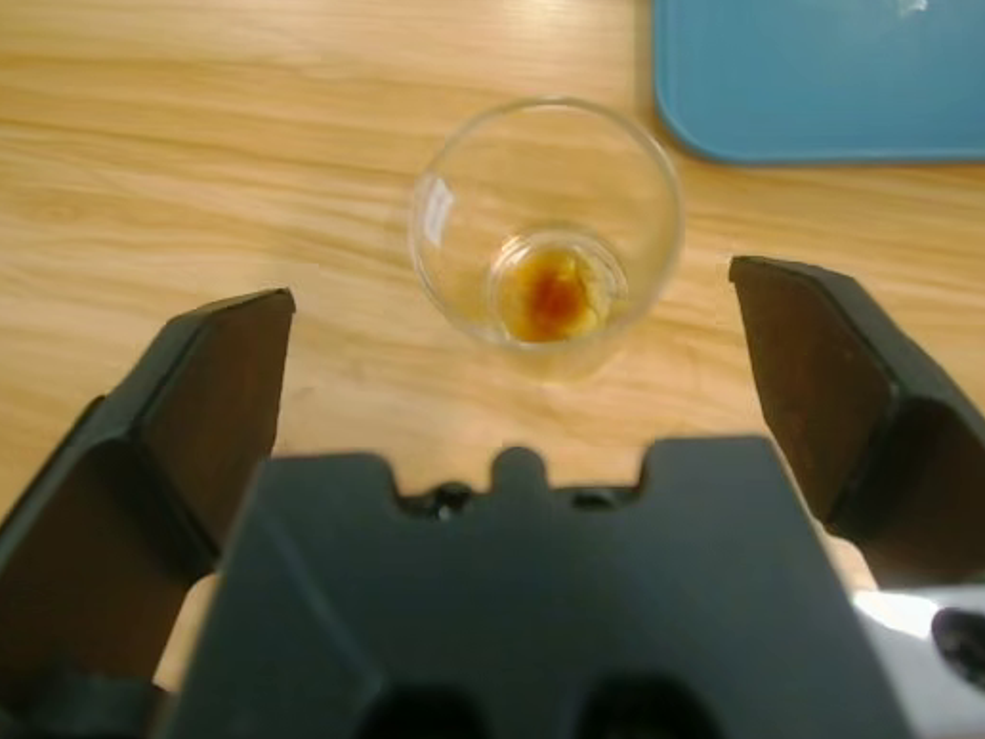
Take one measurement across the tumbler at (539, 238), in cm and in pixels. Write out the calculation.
True size ~ 11.0 cm
Edges: (489, 340), (604, 109)
Apparent size = sqrt((604 - 489)**2 + (340 - 109)**2) = 258 px
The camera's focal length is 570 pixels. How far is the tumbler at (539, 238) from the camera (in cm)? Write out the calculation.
Distance from the camera = focal length * true size / apparent size = 570 * 11.0 / 258 = 24.3 cm
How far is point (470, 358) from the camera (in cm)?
23.2
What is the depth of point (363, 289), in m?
0.245
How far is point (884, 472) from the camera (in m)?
0.076
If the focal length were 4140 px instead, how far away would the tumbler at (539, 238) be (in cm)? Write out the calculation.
Distance from the camera = focal length * true size / apparent size = 4140 * 11.0 / 258 = 176.5 cm
